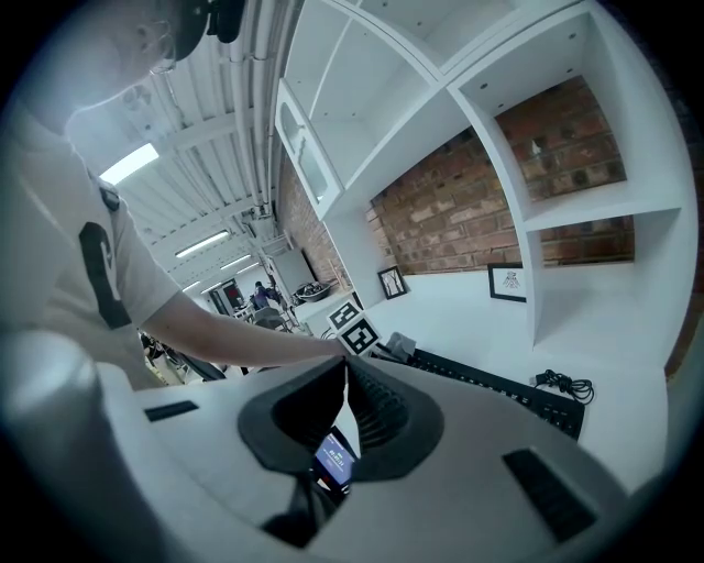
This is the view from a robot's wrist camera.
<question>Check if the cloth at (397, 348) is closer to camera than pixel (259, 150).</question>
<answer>yes</answer>
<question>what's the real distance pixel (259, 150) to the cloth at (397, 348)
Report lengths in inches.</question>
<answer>roughly 88.6 inches</answer>
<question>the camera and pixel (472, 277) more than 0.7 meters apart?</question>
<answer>no</answer>
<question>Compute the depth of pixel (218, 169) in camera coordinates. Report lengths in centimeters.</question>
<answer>roughly 175.6 centimeters</answer>
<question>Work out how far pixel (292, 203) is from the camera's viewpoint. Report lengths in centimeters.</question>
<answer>roughly 225.3 centimeters</answer>
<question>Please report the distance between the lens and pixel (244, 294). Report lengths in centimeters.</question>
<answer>roughly 367.1 centimeters</answer>
